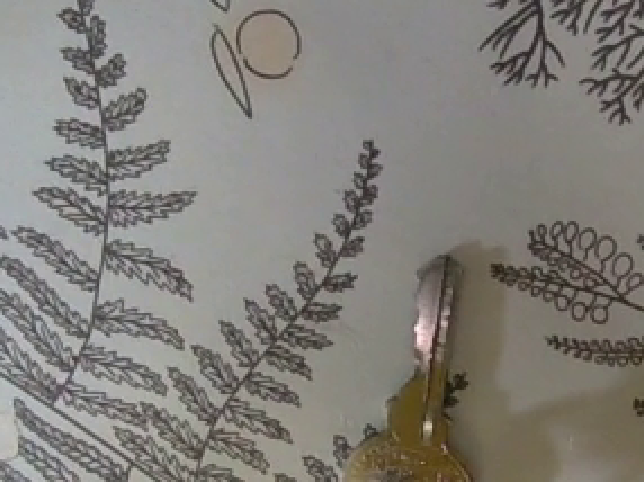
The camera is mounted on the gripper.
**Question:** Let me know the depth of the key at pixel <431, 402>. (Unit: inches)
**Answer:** roughly 3.9 inches

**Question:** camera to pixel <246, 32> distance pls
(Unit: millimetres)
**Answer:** roughly 97 millimetres

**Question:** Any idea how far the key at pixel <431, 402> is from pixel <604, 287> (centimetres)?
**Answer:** roughly 2.3 centimetres

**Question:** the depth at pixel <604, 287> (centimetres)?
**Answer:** roughly 9.6 centimetres

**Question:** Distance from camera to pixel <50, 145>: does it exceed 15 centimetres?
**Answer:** nope

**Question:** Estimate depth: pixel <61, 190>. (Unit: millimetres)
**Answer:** roughly 104 millimetres

